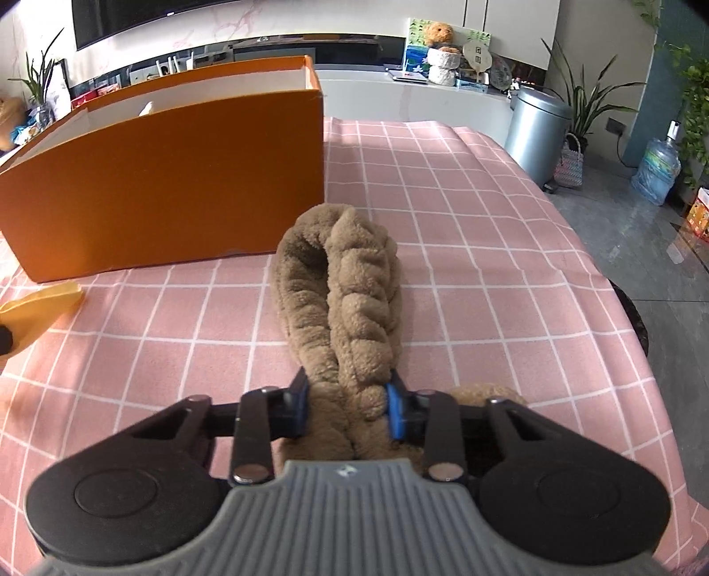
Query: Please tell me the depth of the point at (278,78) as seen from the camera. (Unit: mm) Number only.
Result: 306
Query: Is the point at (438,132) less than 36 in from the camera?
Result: Yes.
